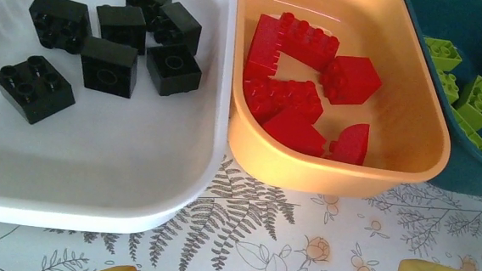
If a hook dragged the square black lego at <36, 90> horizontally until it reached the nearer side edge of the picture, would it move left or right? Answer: left
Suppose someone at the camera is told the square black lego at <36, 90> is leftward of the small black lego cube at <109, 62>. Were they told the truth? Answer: yes
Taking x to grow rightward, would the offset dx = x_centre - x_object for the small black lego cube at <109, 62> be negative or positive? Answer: positive
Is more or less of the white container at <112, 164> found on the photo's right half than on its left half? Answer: less
